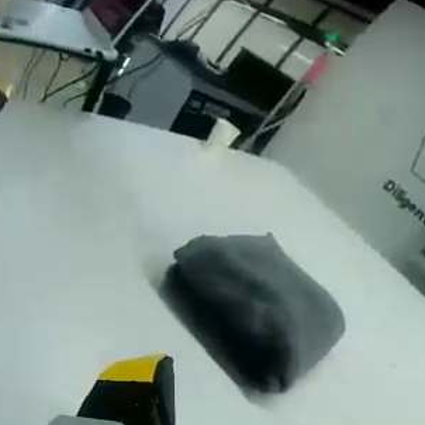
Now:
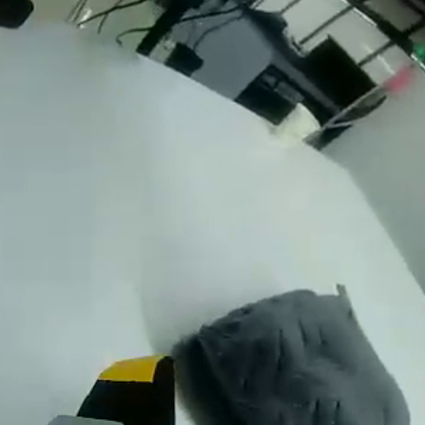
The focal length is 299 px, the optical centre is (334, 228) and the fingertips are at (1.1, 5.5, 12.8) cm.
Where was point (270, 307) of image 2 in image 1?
[216, 238]
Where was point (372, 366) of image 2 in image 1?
[298, 274]
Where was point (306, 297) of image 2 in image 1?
[243, 237]
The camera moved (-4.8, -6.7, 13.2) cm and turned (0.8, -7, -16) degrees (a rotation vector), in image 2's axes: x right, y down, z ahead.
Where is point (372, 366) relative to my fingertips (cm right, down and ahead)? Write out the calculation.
In image 1: (298, 274)
Lens distortion: too large to triangulate
Estimated depth ≈ 24.2 cm
Right of the camera ≈ 3.3 cm
Down from the camera ≈ 12.2 cm
From the fingertips = (right, down, depth) − fingertips = (3.3, 12.2, 24.2) − (1.1, 5.5, 12.8) = (2.2, 6.7, 11.4) cm
Between the fingers? no
